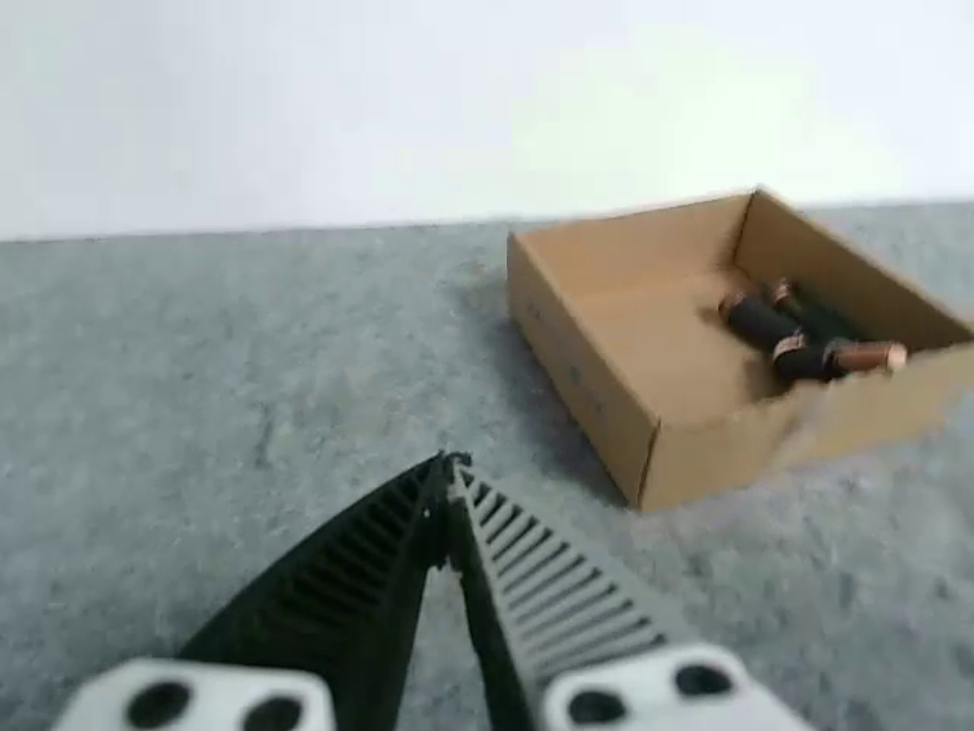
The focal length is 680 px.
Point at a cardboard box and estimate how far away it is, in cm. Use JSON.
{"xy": [624, 326], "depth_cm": 36.1}
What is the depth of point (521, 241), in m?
0.334
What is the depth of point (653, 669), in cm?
8.0
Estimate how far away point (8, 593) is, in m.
0.248
